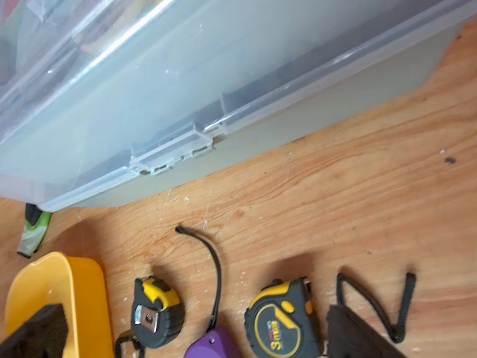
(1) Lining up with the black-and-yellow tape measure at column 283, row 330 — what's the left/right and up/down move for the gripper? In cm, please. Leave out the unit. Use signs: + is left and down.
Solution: -7, 13
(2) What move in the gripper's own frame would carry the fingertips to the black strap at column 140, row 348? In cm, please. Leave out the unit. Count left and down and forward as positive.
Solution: 8, 25, 14
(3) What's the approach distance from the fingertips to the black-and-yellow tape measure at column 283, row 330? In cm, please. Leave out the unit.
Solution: 8
